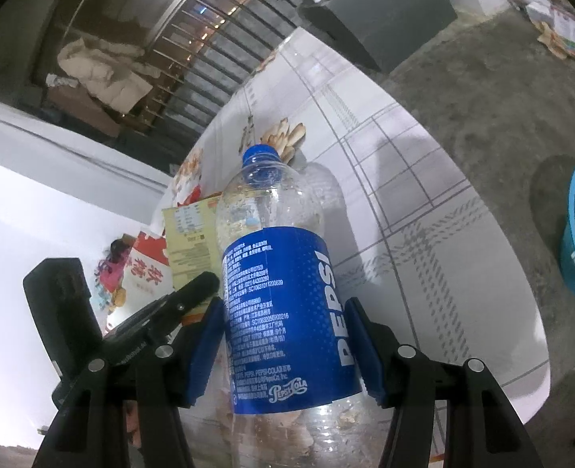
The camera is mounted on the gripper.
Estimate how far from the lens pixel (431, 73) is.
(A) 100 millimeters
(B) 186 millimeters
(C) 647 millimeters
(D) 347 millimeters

C

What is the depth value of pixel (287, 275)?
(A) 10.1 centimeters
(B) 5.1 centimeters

A

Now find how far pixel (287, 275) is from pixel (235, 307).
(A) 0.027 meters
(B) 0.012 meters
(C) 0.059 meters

A

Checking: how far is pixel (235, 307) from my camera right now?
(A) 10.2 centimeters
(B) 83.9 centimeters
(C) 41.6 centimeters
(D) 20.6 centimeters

A

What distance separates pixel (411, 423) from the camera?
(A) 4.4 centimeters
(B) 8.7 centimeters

A

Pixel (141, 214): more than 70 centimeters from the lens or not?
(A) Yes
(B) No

A

